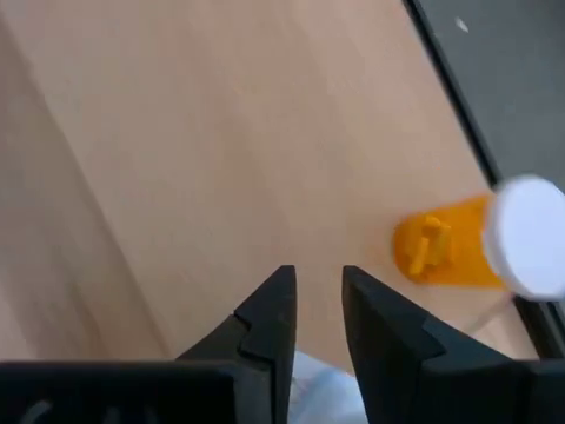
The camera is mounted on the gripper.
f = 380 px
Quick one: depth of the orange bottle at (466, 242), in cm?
15 centimetres.
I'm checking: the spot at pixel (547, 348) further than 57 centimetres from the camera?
No.
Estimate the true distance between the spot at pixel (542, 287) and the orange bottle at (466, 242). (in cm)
3 centimetres.
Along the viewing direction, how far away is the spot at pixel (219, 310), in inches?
6 inches.
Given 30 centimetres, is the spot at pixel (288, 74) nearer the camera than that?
Yes.
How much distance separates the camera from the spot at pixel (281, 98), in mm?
187 millimetres.
